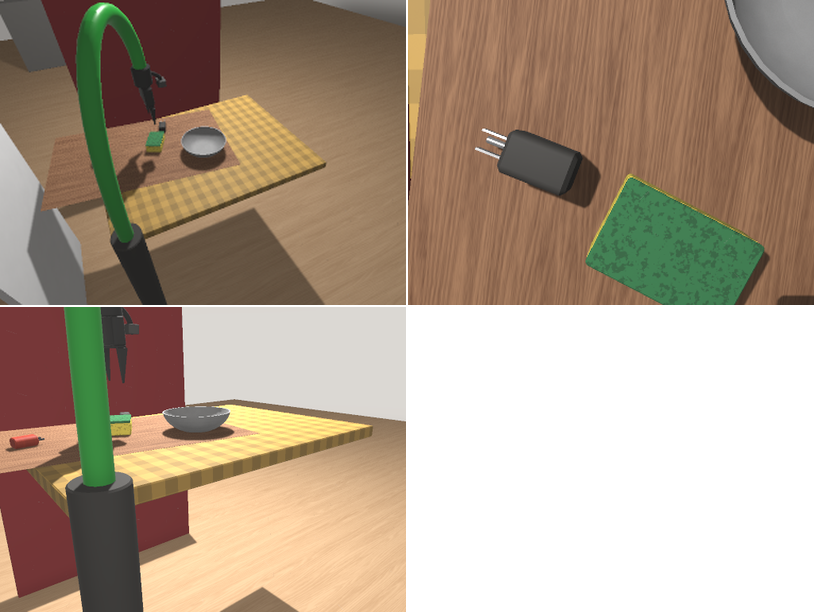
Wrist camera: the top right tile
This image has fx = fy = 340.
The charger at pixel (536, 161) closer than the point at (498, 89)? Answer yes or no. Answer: Yes.
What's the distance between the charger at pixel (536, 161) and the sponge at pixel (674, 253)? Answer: It's about 0.099 metres.
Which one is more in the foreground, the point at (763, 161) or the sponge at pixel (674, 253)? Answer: The closer one is the sponge at pixel (674, 253).
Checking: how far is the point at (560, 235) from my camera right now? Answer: The point at (560, 235) sits about 0.237 metres away.
